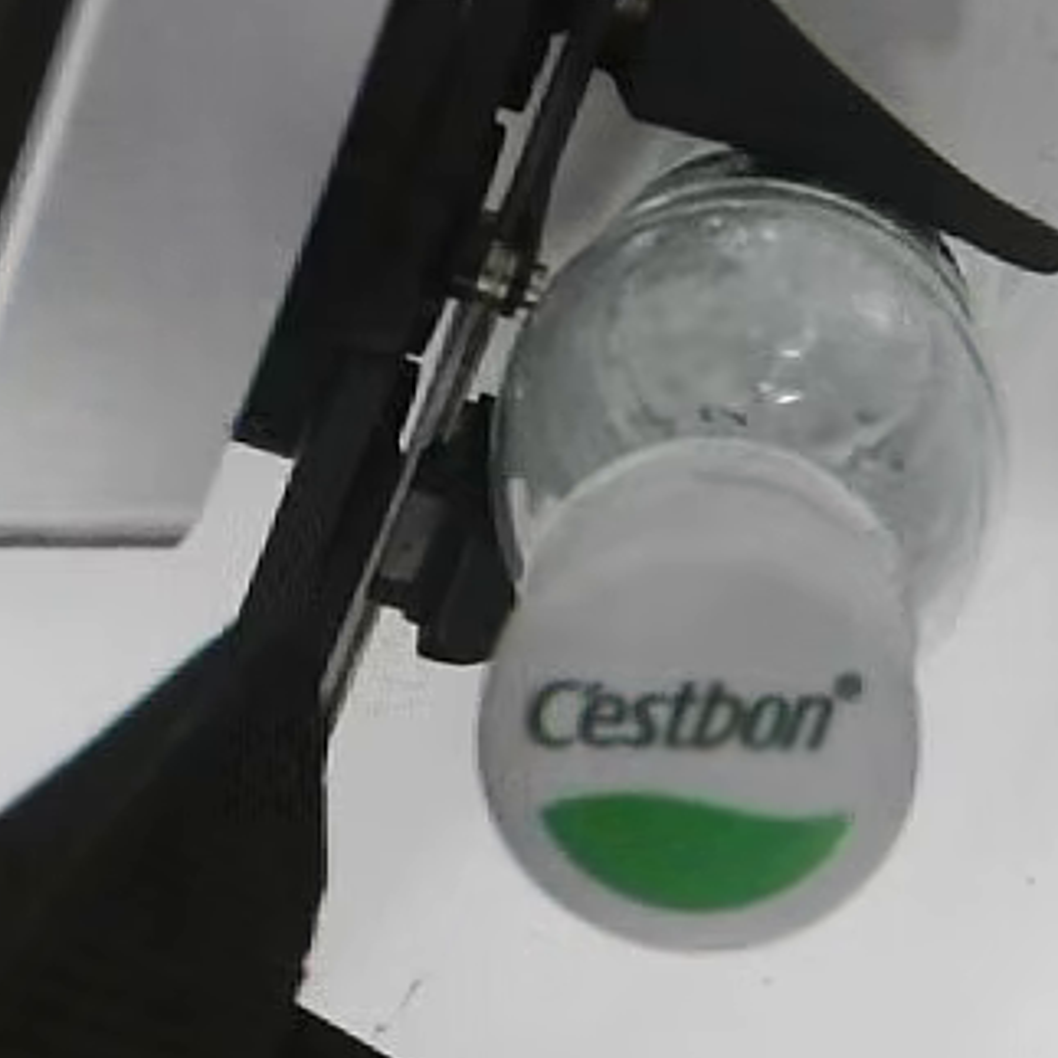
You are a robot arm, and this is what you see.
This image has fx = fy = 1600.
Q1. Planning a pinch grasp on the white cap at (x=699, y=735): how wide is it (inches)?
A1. 1.2in

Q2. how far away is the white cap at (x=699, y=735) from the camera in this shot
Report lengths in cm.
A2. 11.2cm

